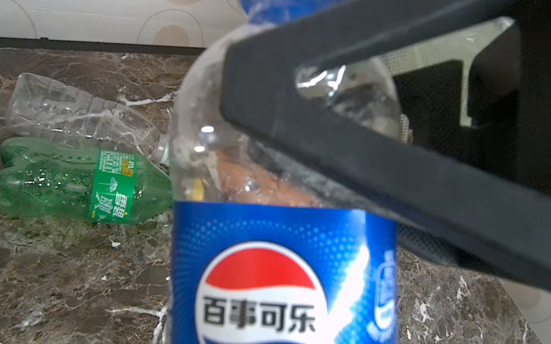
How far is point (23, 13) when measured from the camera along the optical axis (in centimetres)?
41.4

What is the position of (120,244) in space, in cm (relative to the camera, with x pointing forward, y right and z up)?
(33.0, -14.5, -6.4)

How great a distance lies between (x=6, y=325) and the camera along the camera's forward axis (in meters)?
0.26

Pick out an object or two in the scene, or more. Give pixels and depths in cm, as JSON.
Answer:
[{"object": "bottle", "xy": [273, 316], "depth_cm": 6.8}]

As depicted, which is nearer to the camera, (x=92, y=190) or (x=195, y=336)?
(x=195, y=336)

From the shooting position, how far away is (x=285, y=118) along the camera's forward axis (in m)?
0.07

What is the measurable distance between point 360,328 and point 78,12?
506 mm

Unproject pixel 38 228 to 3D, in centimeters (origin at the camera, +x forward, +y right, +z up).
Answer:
(30.8, -20.6, -4.6)

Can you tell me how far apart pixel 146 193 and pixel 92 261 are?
0.07m

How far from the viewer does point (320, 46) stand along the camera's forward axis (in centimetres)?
6.6

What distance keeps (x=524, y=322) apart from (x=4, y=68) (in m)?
0.77

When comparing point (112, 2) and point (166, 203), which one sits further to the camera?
point (112, 2)

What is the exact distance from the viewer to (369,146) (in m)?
0.06

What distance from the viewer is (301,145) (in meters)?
0.06

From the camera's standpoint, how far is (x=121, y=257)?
0.33 m

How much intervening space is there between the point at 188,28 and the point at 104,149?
27.2 centimetres

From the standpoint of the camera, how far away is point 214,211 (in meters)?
0.07

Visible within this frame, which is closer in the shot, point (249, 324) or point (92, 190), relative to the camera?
point (249, 324)
